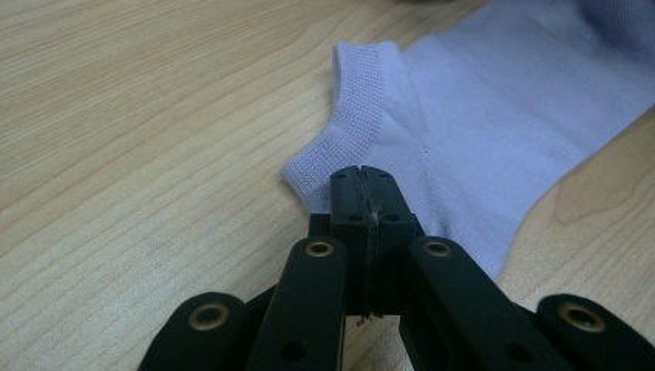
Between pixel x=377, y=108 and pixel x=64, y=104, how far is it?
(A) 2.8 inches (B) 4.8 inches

B

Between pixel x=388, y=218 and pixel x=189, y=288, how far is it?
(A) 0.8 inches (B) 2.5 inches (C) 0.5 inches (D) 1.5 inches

B

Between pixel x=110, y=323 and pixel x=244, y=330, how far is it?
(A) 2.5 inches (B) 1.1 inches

A

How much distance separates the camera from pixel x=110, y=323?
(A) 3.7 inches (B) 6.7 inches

A

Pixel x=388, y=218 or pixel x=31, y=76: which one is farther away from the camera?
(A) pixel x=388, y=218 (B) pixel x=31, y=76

B

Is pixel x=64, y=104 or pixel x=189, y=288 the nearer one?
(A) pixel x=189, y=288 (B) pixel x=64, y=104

A

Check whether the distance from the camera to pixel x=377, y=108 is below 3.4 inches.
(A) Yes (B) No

B

